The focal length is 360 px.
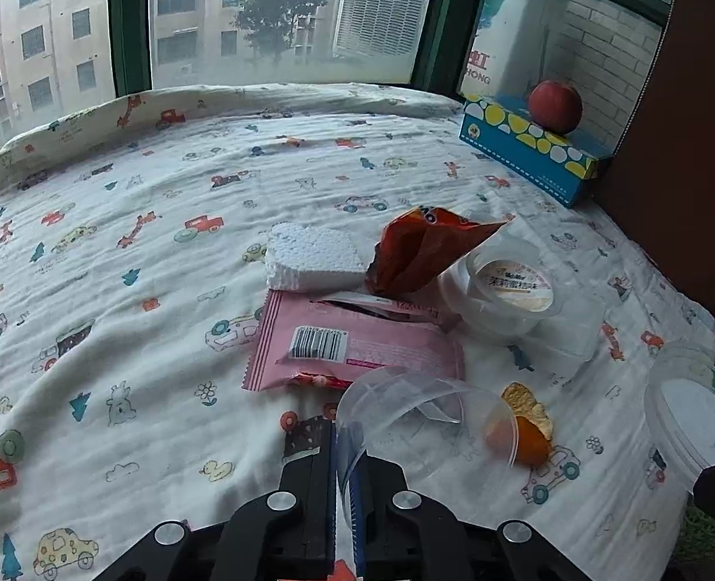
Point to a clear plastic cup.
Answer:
(412, 416)

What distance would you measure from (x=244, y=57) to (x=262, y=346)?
21.14 inches

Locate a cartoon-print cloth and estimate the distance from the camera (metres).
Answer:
[75, 296], 0.217 metres

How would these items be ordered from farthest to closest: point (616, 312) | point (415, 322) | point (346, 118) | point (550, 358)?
point (346, 118), point (616, 312), point (550, 358), point (415, 322)

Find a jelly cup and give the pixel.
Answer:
(511, 290)

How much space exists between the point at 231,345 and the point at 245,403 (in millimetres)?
41

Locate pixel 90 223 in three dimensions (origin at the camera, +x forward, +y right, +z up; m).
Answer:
(0.277, -0.259, 0.077)

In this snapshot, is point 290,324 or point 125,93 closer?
point 290,324

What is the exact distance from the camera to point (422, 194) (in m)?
0.383

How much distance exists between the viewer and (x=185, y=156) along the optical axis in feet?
1.268

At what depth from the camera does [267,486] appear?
0.495 ft

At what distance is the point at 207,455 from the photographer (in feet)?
0.527

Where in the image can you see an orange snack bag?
(424, 248)

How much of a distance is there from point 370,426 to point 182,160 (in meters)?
0.400

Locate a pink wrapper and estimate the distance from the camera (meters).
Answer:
(349, 347), 0.196 meters

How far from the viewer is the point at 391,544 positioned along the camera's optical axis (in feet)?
0.202

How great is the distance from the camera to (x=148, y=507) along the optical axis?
133 millimetres

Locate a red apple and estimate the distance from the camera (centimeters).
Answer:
[555,104], 40.6 centimeters

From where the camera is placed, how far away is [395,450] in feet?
0.581

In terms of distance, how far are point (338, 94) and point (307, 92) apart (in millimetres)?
53

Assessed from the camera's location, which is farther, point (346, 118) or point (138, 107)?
point (346, 118)

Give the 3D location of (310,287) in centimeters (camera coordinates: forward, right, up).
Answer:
(22.7, -3.0, 0.2)

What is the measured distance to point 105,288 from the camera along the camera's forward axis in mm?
227
